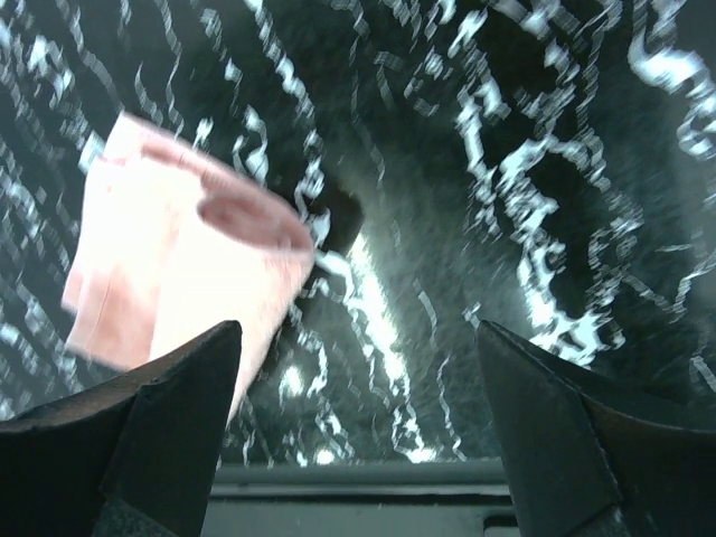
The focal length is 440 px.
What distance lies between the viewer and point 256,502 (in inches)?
16.68

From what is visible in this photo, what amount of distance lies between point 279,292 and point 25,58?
0.954ft

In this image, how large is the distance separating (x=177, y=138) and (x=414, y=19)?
18.6cm

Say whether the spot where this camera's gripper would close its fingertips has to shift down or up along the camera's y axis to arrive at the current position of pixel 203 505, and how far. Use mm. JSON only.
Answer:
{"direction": "down", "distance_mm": 42}

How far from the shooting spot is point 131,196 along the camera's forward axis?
312 mm

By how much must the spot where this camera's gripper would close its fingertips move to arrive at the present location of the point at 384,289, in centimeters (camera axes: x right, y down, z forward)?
(1.7, -0.8, 15.8)

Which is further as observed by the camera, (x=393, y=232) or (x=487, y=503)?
(x=487, y=503)

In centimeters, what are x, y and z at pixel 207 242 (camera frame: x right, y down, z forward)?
(-8.6, -1.7, 24.2)

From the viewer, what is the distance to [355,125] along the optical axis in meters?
0.276

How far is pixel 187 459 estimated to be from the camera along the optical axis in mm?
104

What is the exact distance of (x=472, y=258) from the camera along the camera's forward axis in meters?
0.280

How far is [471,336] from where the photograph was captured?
0.298 meters

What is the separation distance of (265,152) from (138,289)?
0.150 meters

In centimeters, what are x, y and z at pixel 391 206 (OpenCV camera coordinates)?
(1.9, -4.4, 28.6)

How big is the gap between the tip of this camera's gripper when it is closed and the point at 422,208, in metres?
0.150

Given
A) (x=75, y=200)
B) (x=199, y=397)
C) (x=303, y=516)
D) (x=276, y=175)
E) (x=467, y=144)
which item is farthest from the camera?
(x=303, y=516)

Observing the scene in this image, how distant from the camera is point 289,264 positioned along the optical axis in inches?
9.87

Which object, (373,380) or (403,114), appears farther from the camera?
(373,380)

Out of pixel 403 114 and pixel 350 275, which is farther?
pixel 350 275

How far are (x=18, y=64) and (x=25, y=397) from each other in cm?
35.7

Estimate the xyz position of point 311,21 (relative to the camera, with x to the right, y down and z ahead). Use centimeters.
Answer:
(-3.1, -15.3, 26.4)

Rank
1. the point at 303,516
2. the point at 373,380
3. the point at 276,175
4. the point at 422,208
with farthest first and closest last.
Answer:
the point at 303,516 > the point at 373,380 > the point at 276,175 > the point at 422,208

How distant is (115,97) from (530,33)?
29.0 cm

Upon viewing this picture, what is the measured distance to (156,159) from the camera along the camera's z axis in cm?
30.8

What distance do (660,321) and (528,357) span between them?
0.204 metres

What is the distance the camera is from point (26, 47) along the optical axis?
0.335m

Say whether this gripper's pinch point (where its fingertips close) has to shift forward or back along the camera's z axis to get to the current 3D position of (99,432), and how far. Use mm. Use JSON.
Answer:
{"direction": "back", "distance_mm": 80}
